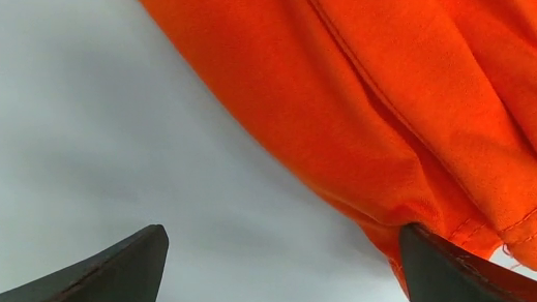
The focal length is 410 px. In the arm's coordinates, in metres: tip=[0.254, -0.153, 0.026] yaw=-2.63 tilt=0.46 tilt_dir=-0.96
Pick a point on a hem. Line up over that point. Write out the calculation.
Hem: pixel (531, 231)
Spot straight below the gripper: (284, 208)
Offset right in the picture ≈ 0.090 m
Offset up in the picture ≈ 0.003 m
Picture right, in the arm's axes = (cos(yaw), sin(yaw)) = (cos(-2.63), sin(-2.63)) = (-0.872, -0.490)
Picture up, in the arm's axes = (-sin(yaw), cos(yaw)) = (0.490, -0.872)
Move = offset right · picture right + offset up · picture up = 0.090 · (-0.872, -0.490) + 0.003 · (0.490, -0.872) = (-0.077, -0.047) m
Goal = tip + move = (0.254, -0.153) + (-0.077, -0.047) = (0.177, -0.200) m
Distance to move = √((-0.077)² + (-0.047)²) = 0.090 m
Lined up already (within 0.02 m)? 0.090 ≥ 0.02, so no
